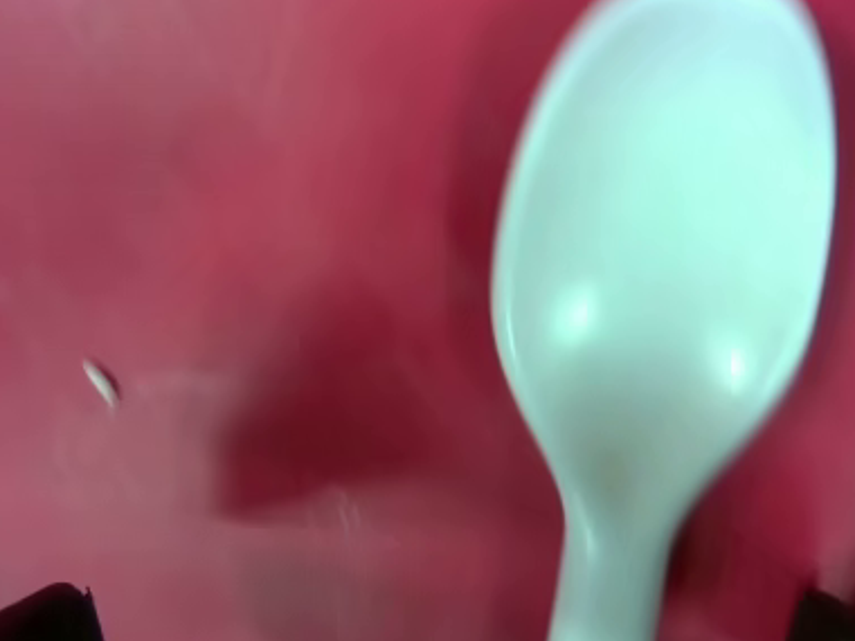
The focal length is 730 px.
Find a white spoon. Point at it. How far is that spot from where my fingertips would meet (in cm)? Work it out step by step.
Where the fingertips would meet: pixel (434, 623), depth ≈ 9.5 cm
White spoon: pixel (660, 253), depth ≈ 7.4 cm
Ahead = object depth − fingertip depth = 7.4 − 9.5 = -2.1 cm
Right of the fingertips ≈ 2.3 cm
Down from the fingertips ≈ -4.5 cm
Straight-line distance = √(ahead² + right² + down²) = √((-2.1)² + 2.3² + (-4.5)²) = 5.5 cm
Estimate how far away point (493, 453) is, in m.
0.095
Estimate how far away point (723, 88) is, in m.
0.069
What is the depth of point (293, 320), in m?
0.095
